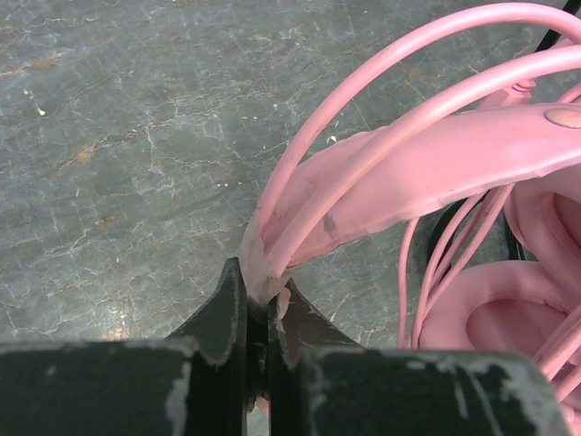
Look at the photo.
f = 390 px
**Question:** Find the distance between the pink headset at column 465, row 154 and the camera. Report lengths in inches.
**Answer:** 4.5 in

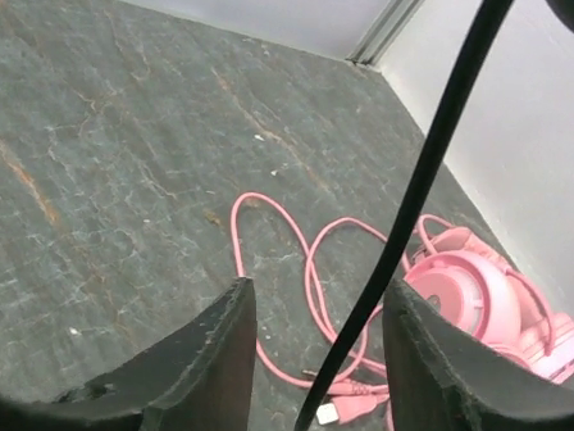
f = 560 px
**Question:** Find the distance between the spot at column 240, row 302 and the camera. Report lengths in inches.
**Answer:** 4.8 in

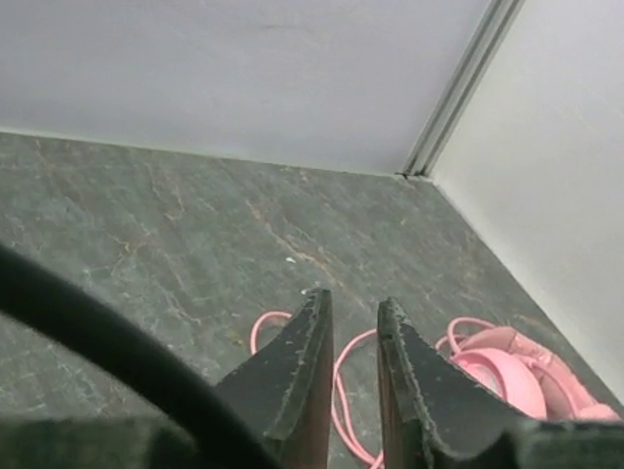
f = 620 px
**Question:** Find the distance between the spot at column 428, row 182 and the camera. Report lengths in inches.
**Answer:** 36.7 in

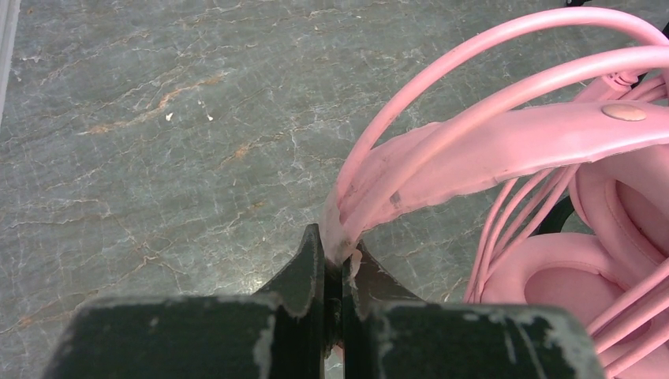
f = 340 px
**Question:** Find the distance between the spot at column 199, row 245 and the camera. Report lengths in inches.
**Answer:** 14.3 in

